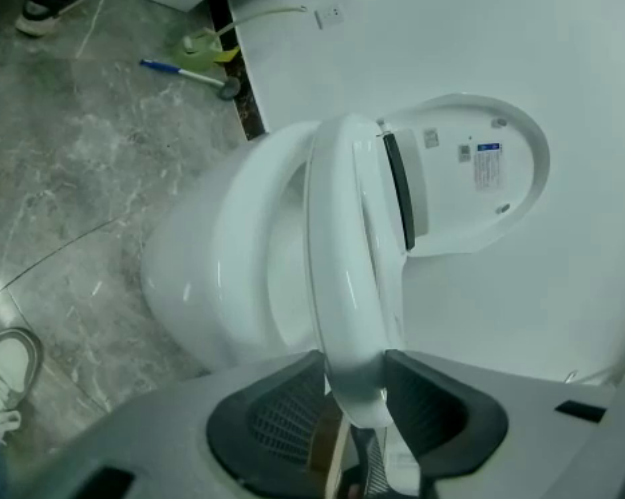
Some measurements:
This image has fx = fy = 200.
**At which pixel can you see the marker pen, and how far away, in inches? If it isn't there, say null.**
null

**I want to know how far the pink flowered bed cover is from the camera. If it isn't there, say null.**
null

